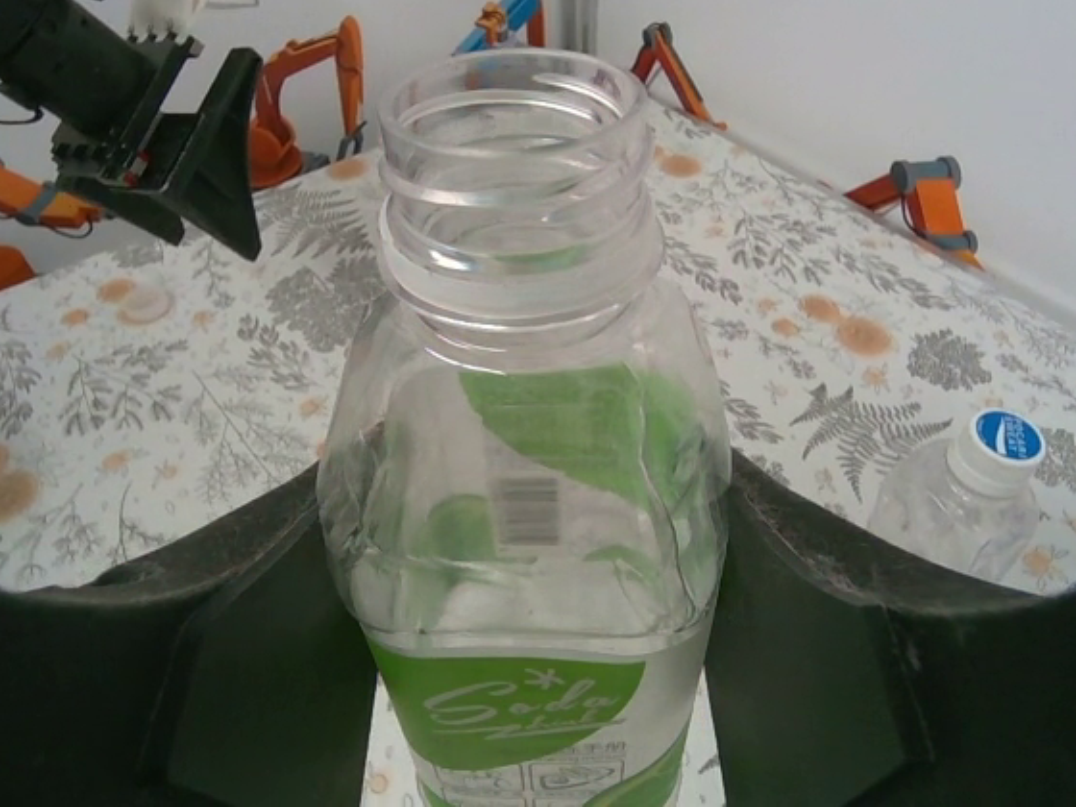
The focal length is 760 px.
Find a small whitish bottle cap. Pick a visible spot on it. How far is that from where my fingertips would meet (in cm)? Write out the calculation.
Where the fingertips would meet: pixel (542, 440), depth ~ 14.9 cm
Small whitish bottle cap: pixel (998, 450), depth ~ 29.7 cm
Ahead = object depth - fingertip depth = 29.7 - 14.9 = 14.8 cm
Right of the fingertips ~ 17.8 cm
Down from the fingertips ~ 2.3 cm
Total distance = sqrt(ahead**2 + right**2 + down**2) = sqrt(14.8**2 + 17.8**2 + 2.3**2) = 23.3 cm
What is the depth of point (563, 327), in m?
0.09
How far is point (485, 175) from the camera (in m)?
0.08
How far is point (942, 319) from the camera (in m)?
0.58
